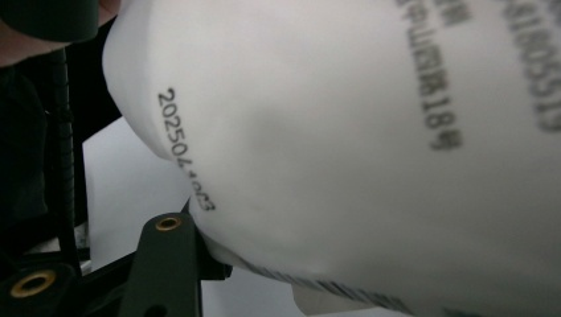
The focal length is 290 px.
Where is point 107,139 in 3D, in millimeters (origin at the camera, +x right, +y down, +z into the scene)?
(-199, -23, 331)

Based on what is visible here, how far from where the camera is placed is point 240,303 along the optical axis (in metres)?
0.149

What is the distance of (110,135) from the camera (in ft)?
1.104

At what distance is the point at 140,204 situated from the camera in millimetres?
233

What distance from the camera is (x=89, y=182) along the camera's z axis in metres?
0.285

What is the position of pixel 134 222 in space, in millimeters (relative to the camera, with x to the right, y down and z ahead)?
(-112, 49, 221)

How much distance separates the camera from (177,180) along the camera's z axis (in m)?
0.236

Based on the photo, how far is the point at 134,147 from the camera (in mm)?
298

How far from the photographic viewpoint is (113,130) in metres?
0.345

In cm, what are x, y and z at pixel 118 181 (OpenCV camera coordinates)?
(-15.0, 2.1, 26.7)

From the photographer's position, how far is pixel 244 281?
0.512 ft

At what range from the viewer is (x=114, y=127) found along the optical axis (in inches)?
13.69
